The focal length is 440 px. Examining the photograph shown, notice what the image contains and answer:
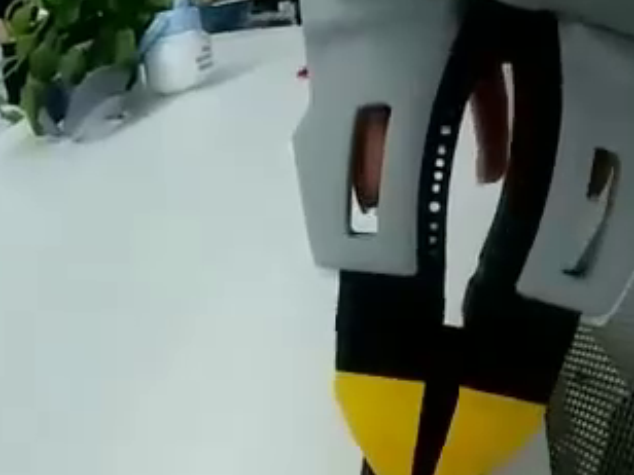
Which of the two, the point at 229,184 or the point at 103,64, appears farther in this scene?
the point at 103,64

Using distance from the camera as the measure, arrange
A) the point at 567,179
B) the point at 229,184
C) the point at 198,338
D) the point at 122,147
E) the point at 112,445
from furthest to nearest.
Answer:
the point at 122,147 > the point at 229,184 > the point at 198,338 > the point at 112,445 > the point at 567,179

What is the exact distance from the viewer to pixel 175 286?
0.235 metres

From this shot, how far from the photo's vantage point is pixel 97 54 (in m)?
0.524

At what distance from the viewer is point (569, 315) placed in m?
0.079

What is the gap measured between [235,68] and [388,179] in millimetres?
734

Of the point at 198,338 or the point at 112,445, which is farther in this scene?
the point at 198,338

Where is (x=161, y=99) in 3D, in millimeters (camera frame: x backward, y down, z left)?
(-614, -218, 242)

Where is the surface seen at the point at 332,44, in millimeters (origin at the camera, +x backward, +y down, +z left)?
(-76, -37, -1)

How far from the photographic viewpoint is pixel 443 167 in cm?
8.6

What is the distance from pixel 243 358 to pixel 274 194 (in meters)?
0.150

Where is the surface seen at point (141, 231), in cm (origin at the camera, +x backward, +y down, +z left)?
(-29.1, -1.0, 12.5)

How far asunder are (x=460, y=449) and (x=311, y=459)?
0.235ft

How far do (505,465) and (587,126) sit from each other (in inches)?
4.72

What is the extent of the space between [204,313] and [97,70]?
46.7 centimetres

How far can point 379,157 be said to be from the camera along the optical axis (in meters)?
0.085

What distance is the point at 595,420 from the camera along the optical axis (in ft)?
0.512

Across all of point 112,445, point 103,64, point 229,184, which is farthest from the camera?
point 103,64

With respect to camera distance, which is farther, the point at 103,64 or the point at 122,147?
the point at 103,64

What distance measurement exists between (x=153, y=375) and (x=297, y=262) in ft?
0.324

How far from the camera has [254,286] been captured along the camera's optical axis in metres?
0.228

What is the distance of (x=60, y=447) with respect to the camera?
0.505 feet

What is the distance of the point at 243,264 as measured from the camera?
24.5 cm
